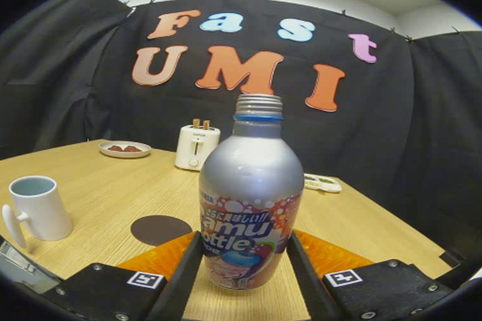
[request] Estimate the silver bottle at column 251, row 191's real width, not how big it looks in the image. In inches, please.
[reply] About 2.4 inches across.
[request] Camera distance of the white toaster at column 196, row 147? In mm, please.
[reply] Its depth is about 627 millimetres.
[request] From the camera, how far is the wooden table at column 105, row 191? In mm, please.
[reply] Around 358 millimetres.
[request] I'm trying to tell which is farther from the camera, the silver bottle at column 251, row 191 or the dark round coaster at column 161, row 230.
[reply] It would be the dark round coaster.
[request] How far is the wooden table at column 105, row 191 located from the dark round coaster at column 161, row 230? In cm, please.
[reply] About 18.7 centimetres, straight-line.
